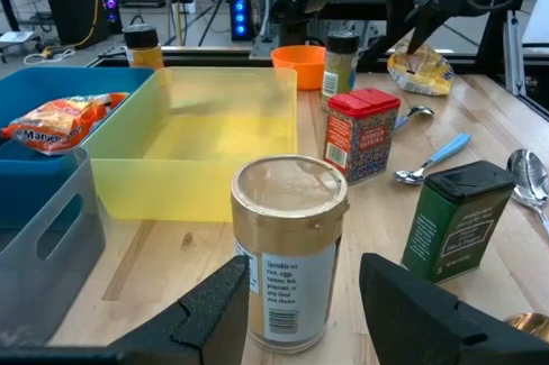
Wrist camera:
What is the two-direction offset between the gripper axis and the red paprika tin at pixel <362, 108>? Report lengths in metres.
0.073 m right; 0.025 m up
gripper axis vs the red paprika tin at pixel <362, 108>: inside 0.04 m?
no
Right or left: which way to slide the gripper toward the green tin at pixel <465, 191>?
right
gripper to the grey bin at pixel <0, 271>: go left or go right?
left
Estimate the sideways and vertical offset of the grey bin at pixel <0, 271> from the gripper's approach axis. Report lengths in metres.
0.150 m left; 0.040 m down
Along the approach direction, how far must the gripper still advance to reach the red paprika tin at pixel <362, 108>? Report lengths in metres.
0.254 m
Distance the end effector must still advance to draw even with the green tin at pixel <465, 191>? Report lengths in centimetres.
12.1 cm
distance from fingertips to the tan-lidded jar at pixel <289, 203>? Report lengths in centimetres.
6.6 cm
